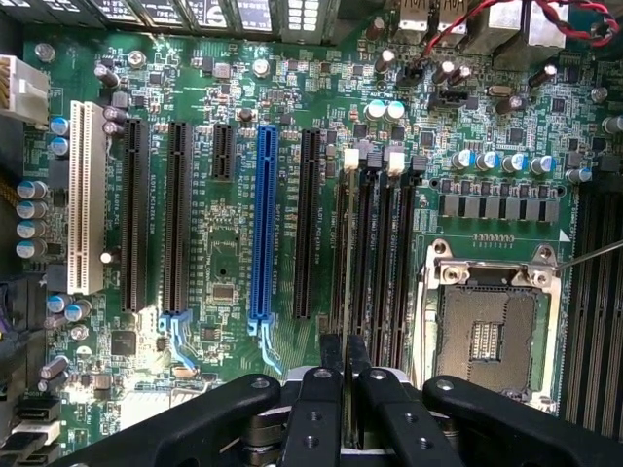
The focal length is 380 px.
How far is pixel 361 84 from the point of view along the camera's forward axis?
18.6 centimetres

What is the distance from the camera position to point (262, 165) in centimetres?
17.7

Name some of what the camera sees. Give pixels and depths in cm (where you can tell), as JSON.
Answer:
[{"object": "CPU socket", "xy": [487, 336], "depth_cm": 19.7}, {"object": "ram", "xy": [343, 311]}]

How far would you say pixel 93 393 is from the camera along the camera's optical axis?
0.187 meters

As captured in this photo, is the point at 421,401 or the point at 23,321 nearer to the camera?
the point at 421,401

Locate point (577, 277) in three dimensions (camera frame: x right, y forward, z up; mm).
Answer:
(139, 198, -21)

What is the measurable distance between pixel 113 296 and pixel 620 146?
10.52 inches

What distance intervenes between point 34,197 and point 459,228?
20.3 centimetres

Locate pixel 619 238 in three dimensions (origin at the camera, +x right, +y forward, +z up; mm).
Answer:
(159, 195, 0)

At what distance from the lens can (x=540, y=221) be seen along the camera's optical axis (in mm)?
189

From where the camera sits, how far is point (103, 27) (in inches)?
6.91

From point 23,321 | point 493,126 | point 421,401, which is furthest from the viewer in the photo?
point 493,126

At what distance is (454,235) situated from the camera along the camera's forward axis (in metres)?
0.193

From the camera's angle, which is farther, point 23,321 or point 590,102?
point 590,102

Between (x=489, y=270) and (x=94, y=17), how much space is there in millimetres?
221

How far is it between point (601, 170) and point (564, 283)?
60 millimetres

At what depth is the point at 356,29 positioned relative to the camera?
0.184 meters

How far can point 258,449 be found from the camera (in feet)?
0.319
